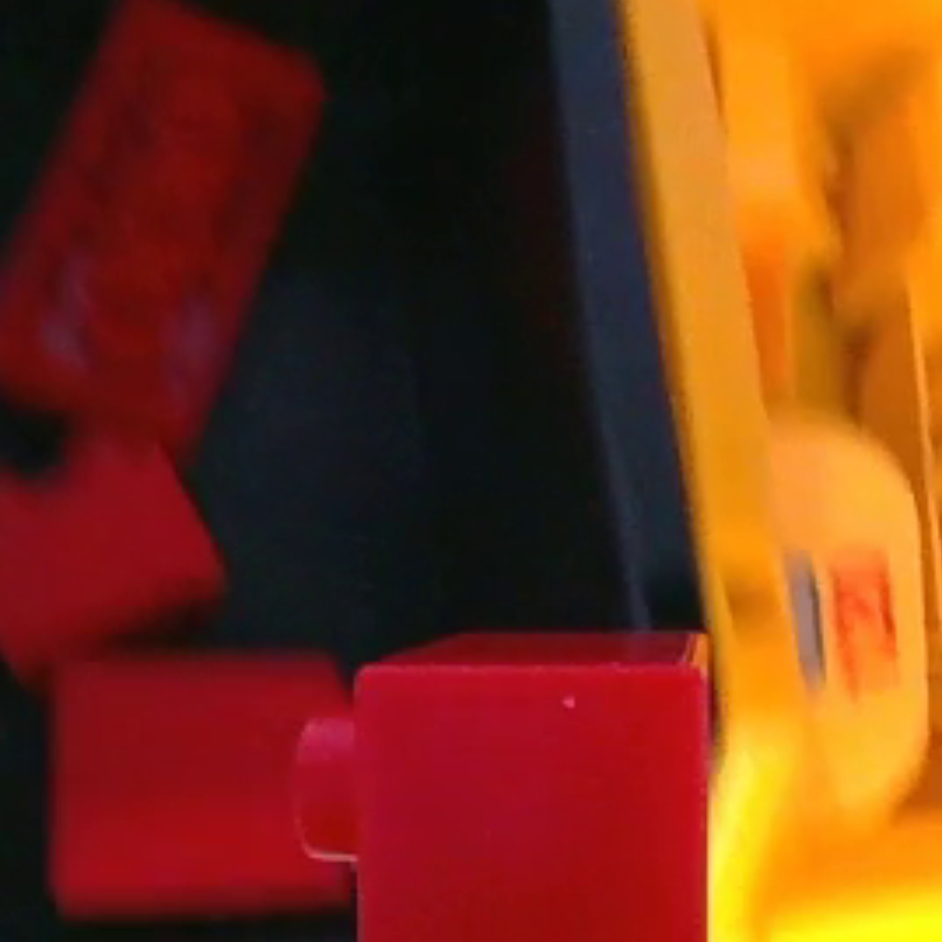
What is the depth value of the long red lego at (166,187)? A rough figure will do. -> 209 mm
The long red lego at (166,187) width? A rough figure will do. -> 34 mm
